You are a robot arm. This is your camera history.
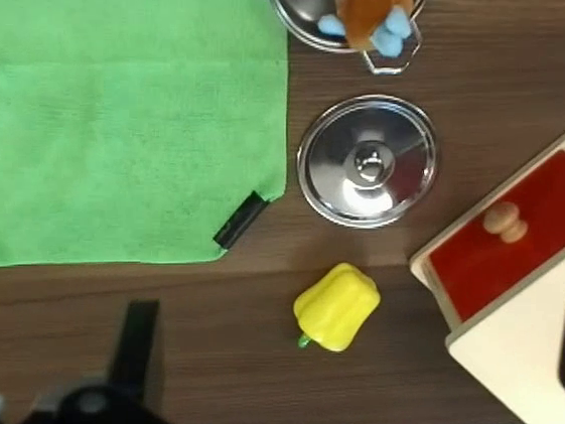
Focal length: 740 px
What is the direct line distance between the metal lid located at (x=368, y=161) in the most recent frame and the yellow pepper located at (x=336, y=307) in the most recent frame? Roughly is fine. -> around 10 centimetres
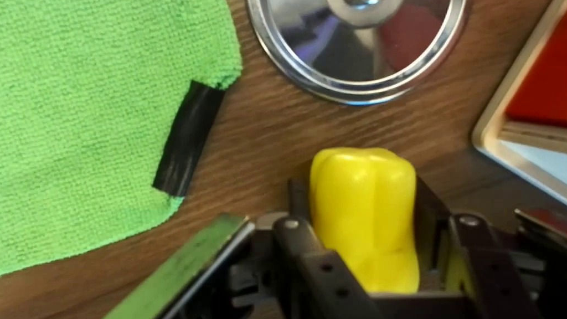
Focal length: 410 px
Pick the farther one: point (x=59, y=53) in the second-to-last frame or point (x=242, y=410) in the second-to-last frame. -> point (x=242, y=410) in the second-to-last frame
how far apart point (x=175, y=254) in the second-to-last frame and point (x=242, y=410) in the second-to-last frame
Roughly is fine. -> around 16 centimetres
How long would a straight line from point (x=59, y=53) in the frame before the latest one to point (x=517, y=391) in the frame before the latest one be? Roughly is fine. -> around 35 centimetres
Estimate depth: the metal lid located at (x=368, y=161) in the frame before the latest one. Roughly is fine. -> around 51 centimetres
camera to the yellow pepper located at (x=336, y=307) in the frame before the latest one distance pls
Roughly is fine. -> around 52 centimetres
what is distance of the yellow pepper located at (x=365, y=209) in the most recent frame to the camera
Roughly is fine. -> around 15 centimetres
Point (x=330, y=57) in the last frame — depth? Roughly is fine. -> around 17 centimetres
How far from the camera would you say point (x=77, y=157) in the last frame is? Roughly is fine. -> around 17 centimetres
